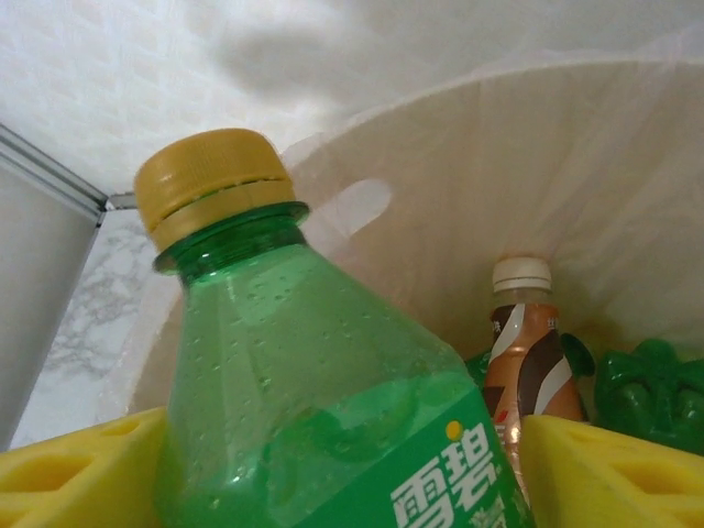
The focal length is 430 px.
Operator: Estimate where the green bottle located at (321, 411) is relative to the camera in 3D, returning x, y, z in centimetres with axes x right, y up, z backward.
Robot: [-0.5, -2.3, -6.8]
